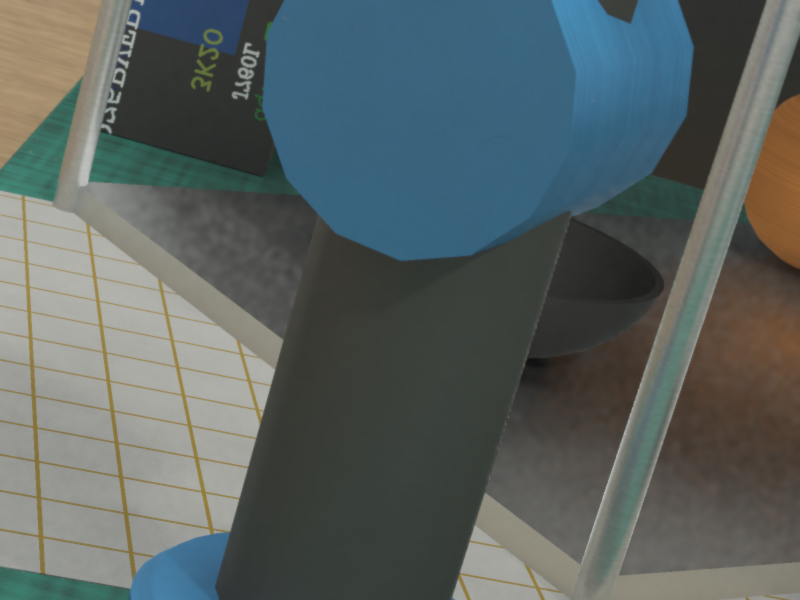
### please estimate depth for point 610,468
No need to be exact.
67 cm

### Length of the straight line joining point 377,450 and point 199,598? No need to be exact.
5 cm

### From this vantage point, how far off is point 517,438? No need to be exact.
68 cm

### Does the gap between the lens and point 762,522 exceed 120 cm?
nope

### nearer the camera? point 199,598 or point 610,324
point 199,598

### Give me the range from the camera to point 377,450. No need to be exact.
44 cm

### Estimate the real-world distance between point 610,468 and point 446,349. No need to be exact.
25 cm

